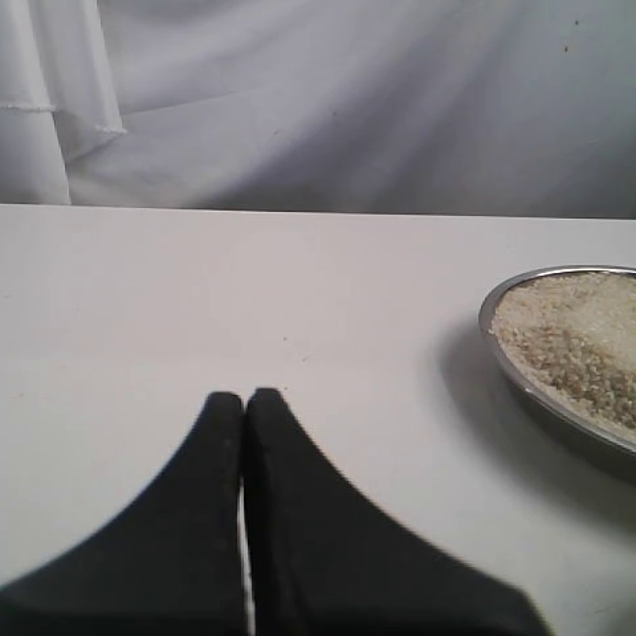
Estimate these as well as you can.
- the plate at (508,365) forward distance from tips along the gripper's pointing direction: 0.23 m
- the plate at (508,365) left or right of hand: Right
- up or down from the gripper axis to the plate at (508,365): Down
